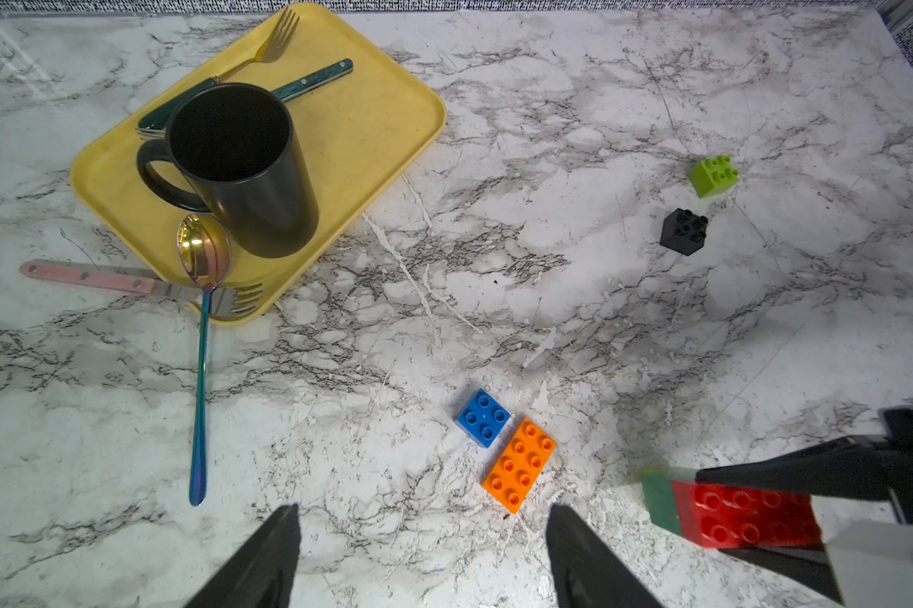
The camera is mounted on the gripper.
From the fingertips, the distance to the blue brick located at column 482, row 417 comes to one hundred eighty-six millimetres.
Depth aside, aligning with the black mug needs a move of one hundred forty-seven millimetres left and sixty-five millimetres up.
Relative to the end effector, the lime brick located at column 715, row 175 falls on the right.
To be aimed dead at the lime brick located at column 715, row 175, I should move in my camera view up.
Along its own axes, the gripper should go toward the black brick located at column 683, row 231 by two hundred fifty-two millimetres right and nine millimetres up.
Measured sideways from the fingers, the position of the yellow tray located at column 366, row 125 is fifty-one millimetres left.
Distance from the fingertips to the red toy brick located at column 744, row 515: two hundred fifteen millimetres.
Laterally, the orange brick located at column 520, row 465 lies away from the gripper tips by seventy-nine millimetres right.
